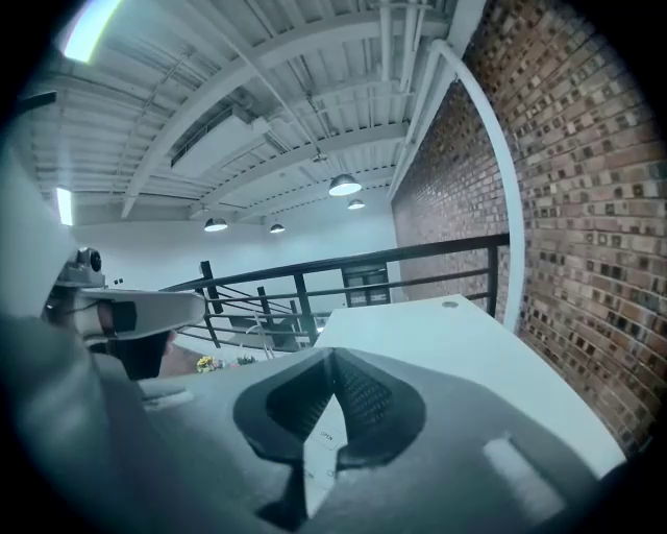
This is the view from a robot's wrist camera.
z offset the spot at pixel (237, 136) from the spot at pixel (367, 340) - 0.98 m
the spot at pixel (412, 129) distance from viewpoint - 1.73 m
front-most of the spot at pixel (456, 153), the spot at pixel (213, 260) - the spot at pixel (456, 153)
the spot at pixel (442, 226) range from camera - 1.99 m
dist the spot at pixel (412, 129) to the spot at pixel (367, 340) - 2.75 m
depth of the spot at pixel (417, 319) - 0.51 m
